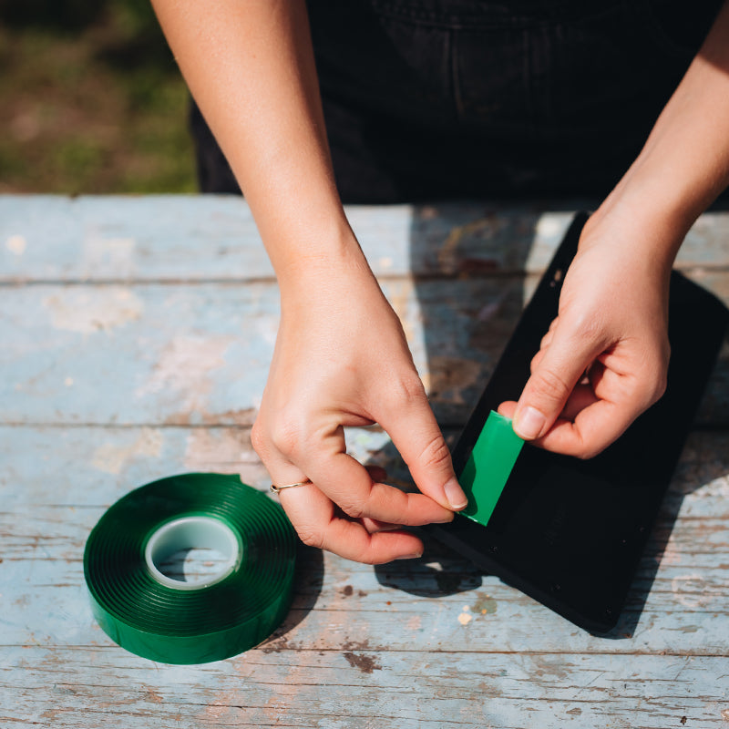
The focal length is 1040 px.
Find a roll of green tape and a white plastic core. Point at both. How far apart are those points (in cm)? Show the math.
Roll of green tape: at (200, 600), depth ≈ 43.9 cm
White plastic core: at (190, 541), depth ≈ 47.6 cm
Difference in the image plane ≈ 2.1 cm
Depth difference = 47.6 − 43.9 = 3.7 cm
Distance = √(difference in the image plane² + depth difference²) = √(2.1² + 3.7²) = 4.3 cm
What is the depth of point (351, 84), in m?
0.589
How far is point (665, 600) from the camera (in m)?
0.460
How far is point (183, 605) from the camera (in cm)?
43.7
